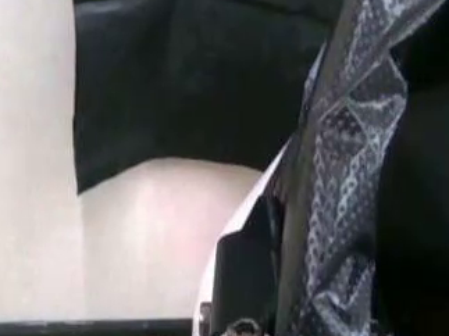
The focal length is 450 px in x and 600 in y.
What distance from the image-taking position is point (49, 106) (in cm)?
38.5

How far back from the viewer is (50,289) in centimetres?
45.8

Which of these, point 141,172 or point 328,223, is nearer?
point 328,223

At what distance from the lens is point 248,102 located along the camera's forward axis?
1.291 ft

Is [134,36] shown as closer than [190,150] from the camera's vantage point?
Yes

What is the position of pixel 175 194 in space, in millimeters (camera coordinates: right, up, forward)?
(-48, -21, 449)

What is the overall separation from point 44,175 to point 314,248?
14.65 inches

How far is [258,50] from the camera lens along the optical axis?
369mm

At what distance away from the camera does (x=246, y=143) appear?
418mm

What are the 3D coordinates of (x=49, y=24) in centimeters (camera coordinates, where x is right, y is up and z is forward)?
(-13.5, 8.2, 36.1)

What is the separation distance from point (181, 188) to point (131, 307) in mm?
125

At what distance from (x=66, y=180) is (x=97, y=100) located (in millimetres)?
102

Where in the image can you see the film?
(335,236)

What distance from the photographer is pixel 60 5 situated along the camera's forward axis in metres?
0.358

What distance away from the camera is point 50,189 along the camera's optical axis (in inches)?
16.37

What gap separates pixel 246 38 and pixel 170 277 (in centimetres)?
22.0

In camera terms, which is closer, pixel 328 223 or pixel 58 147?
pixel 328 223

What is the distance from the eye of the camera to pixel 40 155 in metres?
0.401
